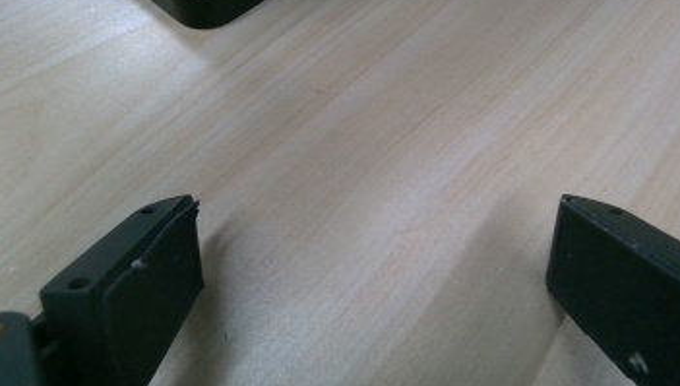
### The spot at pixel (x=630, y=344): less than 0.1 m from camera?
Yes

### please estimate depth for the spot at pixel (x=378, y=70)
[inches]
About 5.3 in from the camera.

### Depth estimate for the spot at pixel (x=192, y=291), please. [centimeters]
Close to 9.1 cm.

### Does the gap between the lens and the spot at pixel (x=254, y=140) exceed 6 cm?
Yes

